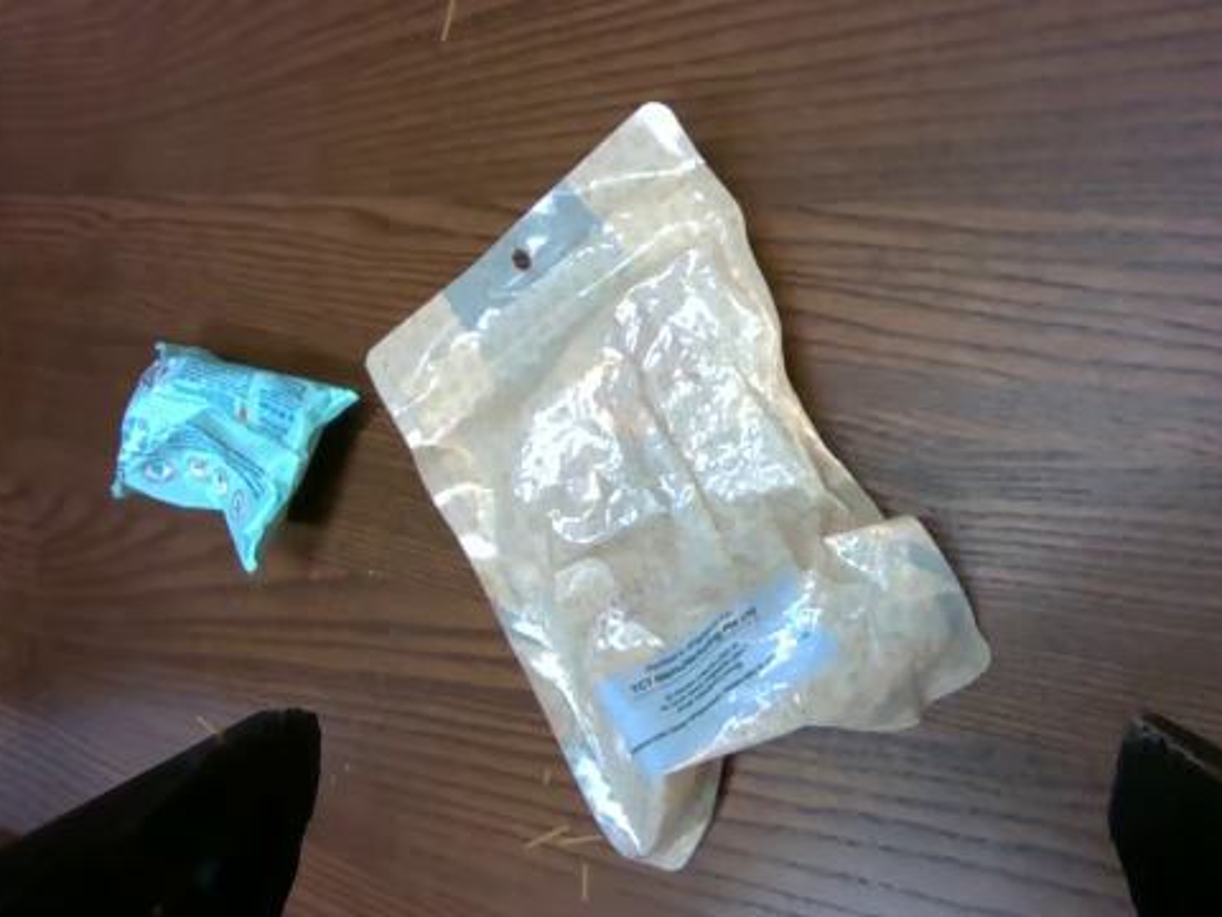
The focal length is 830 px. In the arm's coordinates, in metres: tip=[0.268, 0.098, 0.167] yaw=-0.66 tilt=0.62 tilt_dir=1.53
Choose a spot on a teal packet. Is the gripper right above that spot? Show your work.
Teal packet: pixel (225, 421)
Spot straight below the gripper: (910, 610)
Gap right in the picture ≈ -0.291 m
Gap up in the picture ≈ 0.062 m
Picture right, in the arm's axes = (cos(yaw), sin(yaw)) = (cos(-0.66), sin(-0.66)) = (0.790, -0.613)
Picture up, in the arm's axes = (-sin(yaw), cos(yaw)) = (0.613, 0.790)
Move = gap right · picture right + gap up · picture up = -0.291 · (0.790, -0.613) + 0.062 · (0.613, 0.790) = (-0.192, 0.227) m
New position = tip + move = (0.268, 0.098) + (-0.192, 0.227) = (0.076, 0.325) m
Length of the move = √((-0.192)² + 0.227²) = 0.297 m
Lined up (within 0.02 m)? 0.297 ≥ 0.02, so no
